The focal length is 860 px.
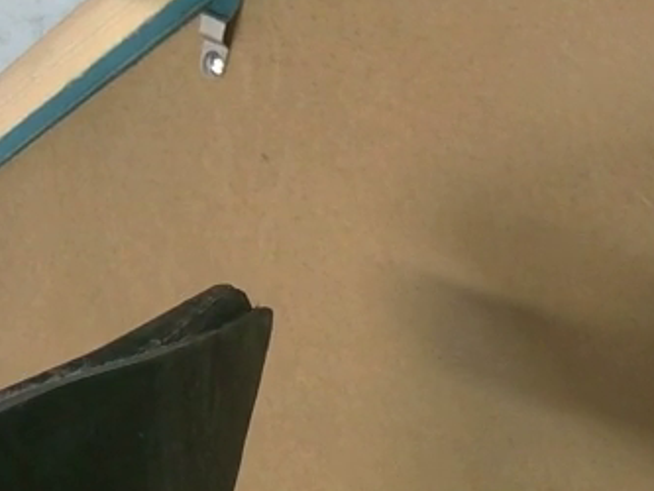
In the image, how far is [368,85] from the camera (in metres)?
0.190

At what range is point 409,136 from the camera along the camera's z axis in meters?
0.186

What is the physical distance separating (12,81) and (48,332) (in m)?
0.071

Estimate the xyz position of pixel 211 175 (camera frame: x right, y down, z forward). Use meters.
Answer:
(-0.027, -0.018, 0.220)

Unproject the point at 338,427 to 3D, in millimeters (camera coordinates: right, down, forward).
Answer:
(4, 43, 207)

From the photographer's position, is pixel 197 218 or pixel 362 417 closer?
pixel 362 417

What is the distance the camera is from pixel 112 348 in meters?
0.121

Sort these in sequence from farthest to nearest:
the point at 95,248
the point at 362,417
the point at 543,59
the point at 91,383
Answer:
1. the point at 95,248
2. the point at 362,417
3. the point at 543,59
4. the point at 91,383

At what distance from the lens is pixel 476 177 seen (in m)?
0.178

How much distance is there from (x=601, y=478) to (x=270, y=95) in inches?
4.49

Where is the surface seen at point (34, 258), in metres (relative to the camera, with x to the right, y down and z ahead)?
(-0.081, 0.003, 0.263)

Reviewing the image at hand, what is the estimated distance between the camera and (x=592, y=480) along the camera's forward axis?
17.2cm

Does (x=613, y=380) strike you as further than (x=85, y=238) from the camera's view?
No

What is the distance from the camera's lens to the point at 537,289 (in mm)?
173

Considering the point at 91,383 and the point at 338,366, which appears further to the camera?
the point at 338,366

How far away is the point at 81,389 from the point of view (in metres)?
0.102

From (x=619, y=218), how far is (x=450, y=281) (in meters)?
0.041

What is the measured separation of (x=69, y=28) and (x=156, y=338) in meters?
0.140

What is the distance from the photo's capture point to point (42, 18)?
0.837ft

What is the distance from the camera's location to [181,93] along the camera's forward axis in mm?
222

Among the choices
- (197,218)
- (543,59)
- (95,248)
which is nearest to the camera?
(543,59)

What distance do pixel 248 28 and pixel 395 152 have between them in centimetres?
4.9

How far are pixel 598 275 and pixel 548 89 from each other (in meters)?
0.039
